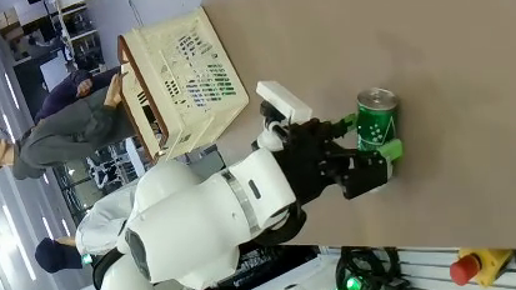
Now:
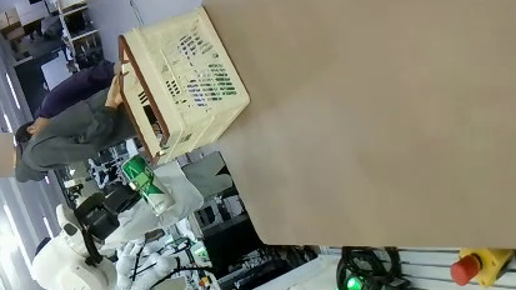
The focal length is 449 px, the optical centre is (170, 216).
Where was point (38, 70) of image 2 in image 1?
[37, 70]
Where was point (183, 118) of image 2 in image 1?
[182, 118]
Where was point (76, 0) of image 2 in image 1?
[75, 0]
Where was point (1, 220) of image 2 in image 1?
[0, 221]
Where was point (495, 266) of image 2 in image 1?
[494, 266]
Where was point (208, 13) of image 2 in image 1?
[207, 13]
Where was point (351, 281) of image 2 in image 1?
[350, 281]
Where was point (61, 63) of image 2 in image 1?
[60, 62]
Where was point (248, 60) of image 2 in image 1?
[247, 61]
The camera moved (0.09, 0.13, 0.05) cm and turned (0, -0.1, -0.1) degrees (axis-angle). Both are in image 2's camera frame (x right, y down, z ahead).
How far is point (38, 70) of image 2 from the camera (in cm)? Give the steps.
In image 1: (37, 70)
Lens distortion: too large to triangulate
Depth ≈ 605.3 cm
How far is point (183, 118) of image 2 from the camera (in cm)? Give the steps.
In image 1: (182, 118)
Lens distortion: small
With the camera's turn undone = (182, 118) rotated by (0, 0.1, 0.1) degrees = (183, 118)
Shift in x = 183 − 183 = 0 px, too small to triangulate
Depth ≈ 92.7 cm
